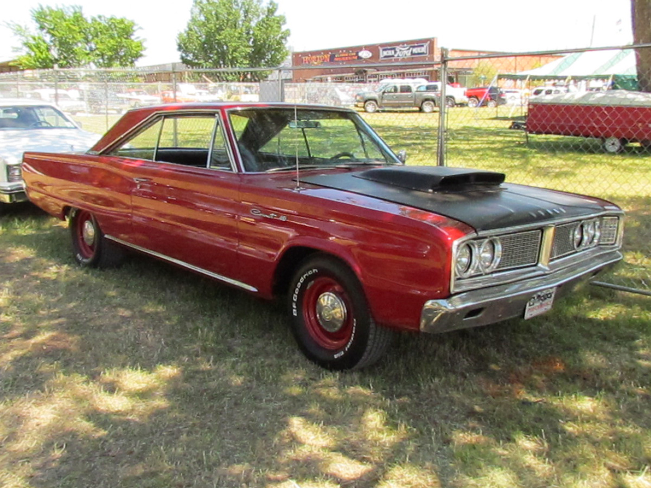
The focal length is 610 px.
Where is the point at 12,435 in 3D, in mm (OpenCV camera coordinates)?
(-1532, 936, 2980)

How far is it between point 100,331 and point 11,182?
3682 millimetres

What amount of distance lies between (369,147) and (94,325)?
2.46 m

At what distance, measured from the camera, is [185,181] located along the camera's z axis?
4297 mm

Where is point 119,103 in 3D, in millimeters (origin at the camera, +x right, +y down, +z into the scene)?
(-5285, -3614, 15625)

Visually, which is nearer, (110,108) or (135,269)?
(135,269)

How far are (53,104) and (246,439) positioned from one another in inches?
299

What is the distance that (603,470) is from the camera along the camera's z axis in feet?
8.79

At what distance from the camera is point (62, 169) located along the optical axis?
5617 mm

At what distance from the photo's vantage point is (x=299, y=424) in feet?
10.1

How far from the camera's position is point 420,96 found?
26.9m

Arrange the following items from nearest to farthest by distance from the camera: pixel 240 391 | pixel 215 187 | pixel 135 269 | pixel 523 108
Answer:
1. pixel 240 391
2. pixel 215 187
3. pixel 135 269
4. pixel 523 108

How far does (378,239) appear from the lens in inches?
122

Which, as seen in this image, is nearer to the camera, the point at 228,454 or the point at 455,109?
the point at 228,454

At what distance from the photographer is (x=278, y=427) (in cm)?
306

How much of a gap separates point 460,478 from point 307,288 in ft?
4.71

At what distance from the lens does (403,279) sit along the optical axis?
3.03 m

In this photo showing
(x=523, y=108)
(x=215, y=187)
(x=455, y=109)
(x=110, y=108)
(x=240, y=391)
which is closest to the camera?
(x=240, y=391)

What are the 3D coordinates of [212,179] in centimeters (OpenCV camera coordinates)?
(-76, -43, 410)

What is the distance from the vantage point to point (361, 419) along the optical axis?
3123 mm

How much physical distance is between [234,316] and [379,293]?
1.68 meters

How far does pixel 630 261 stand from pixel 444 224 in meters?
3.45

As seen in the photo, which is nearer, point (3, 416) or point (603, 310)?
point (3, 416)
